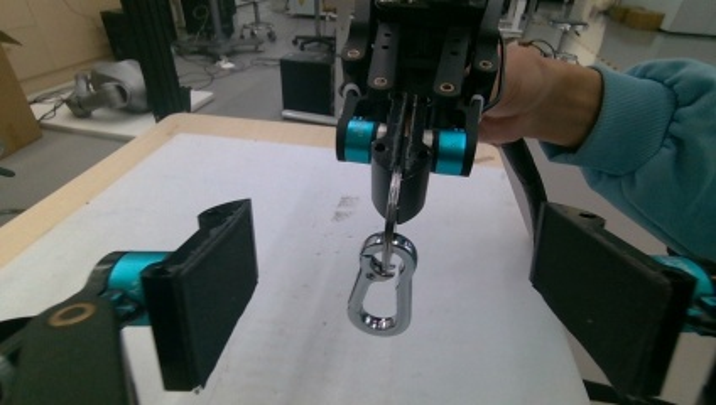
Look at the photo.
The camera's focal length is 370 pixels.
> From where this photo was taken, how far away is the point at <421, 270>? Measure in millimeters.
355 mm
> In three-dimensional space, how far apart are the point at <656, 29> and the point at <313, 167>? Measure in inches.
178.8 in
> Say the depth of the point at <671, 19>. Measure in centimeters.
335.1 cm
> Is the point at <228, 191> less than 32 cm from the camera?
no
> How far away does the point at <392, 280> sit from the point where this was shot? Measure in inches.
13.5 in
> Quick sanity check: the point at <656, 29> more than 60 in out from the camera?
yes
